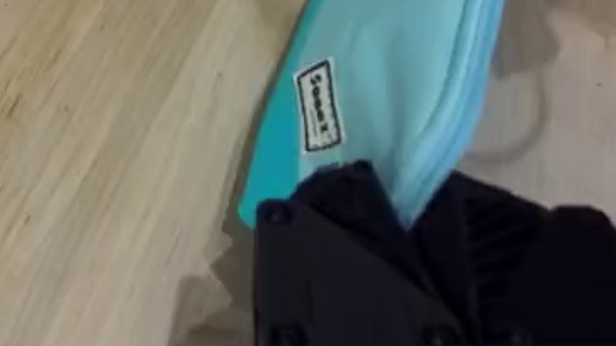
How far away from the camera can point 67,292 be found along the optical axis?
0.223 meters

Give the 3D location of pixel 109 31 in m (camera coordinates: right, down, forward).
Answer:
(-0.091, -0.065, 0.272)

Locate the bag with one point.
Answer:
[420,21]

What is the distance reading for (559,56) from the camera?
35.4 cm

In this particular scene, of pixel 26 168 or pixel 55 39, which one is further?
pixel 55 39

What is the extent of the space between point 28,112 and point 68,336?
0.092 meters

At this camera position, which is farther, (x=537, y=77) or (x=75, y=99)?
(x=537, y=77)

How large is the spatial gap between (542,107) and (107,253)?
232 millimetres

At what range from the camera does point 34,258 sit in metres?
0.224

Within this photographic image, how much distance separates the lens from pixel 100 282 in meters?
0.228

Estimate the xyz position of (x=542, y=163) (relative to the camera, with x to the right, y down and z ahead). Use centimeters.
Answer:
(11.4, -0.5, 31.8)

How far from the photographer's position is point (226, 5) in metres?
0.298

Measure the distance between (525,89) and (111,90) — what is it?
0.700 feet

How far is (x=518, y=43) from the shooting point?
34.9 cm

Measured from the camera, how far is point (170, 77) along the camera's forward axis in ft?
0.894

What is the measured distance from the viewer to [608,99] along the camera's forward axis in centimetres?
35.2

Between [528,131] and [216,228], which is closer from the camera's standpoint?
[216,228]
